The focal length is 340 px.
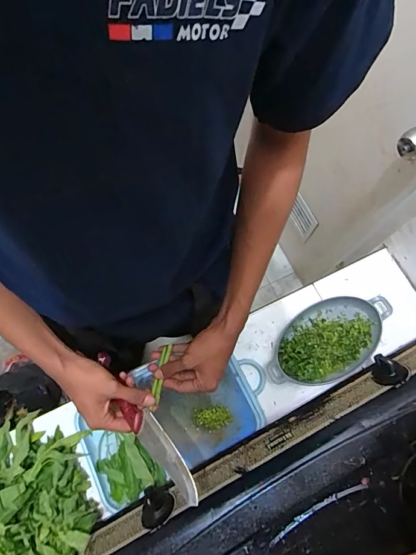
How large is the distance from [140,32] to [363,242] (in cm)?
87.2

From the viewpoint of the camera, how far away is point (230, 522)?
1.551 ft

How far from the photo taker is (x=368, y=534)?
17.75 inches

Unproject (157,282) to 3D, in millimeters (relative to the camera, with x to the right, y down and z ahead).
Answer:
(-52, 5, 346)

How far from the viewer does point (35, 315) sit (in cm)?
44.0

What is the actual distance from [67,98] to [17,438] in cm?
61.1

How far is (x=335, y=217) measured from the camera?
1000 mm

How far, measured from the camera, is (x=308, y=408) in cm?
56.3

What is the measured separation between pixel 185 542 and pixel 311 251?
0.951m

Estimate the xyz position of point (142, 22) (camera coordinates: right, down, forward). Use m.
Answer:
(-0.030, -0.117, 0.155)

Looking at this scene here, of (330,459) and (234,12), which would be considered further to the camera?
(330,459)

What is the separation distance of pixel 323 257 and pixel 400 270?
0.456 metres

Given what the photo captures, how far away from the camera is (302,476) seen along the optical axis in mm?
487

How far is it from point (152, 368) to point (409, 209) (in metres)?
0.590

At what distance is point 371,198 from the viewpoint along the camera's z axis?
798 mm

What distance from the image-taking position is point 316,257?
118.8cm

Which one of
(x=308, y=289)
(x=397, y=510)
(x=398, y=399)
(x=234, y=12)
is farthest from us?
(x=308, y=289)

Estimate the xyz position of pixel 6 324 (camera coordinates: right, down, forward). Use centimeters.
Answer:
(-24.2, 5.6, 41.0)

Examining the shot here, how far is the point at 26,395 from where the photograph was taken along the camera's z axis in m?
0.884

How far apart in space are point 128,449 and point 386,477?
39.9cm

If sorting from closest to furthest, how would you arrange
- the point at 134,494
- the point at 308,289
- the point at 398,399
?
the point at 398,399, the point at 134,494, the point at 308,289

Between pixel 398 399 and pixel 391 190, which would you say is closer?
pixel 398 399

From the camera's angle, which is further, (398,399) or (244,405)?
(244,405)
